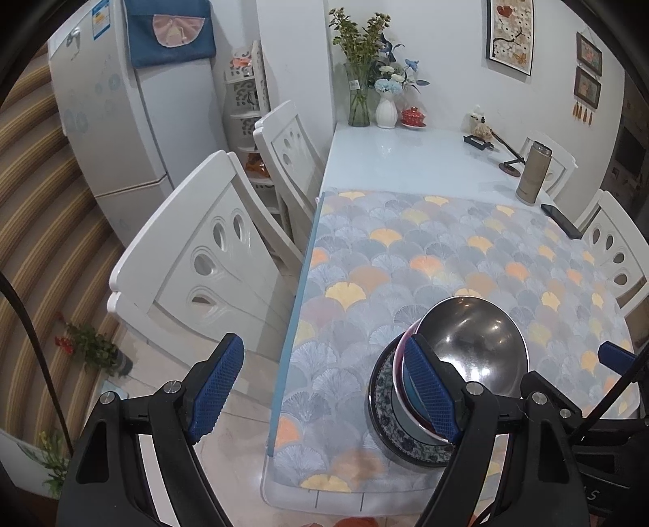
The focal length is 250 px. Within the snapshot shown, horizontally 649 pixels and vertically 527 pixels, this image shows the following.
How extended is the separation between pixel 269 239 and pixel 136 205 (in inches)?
25.08

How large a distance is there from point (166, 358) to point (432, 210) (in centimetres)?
127.4

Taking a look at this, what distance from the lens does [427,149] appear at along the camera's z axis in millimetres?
704

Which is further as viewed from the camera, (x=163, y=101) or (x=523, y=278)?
(x=163, y=101)

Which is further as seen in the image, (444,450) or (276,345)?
(276,345)

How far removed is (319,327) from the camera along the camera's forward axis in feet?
1.008

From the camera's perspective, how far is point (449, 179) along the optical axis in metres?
0.567

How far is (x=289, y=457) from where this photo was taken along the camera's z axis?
20.5cm

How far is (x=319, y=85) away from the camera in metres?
0.698

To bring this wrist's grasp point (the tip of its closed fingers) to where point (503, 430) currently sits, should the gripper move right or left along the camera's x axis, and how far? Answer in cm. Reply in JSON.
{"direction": "right", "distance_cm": 6.2}

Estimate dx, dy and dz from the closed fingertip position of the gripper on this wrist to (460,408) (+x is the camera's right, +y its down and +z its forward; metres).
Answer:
(0.045, 0.010, -0.068)

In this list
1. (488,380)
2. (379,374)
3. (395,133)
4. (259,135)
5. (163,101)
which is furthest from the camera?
(395,133)

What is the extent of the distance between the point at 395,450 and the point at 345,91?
1.080 meters

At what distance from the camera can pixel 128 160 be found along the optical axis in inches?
22.91

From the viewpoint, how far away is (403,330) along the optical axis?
0.972 feet

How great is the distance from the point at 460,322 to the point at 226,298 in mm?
320

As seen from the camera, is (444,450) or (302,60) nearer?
(444,450)

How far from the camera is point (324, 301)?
0.332 m

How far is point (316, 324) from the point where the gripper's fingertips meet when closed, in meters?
0.182

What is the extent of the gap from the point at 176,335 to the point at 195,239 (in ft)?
0.443

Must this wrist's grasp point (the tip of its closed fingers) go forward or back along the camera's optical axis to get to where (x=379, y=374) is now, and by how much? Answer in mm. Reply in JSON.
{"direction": "forward", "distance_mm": 112}

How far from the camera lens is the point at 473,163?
64.8 centimetres

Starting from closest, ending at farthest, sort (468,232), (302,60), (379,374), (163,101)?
(379,374), (468,232), (163,101), (302,60)

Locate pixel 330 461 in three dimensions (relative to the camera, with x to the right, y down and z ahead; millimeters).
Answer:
(9, 197, 201)

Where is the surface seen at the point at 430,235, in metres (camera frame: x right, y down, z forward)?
(0.192, -0.062, 0.409)

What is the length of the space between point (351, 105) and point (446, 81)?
44.0 cm

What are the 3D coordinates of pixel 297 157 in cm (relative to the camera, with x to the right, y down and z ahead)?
(-7.1, -33.5, 68.0)
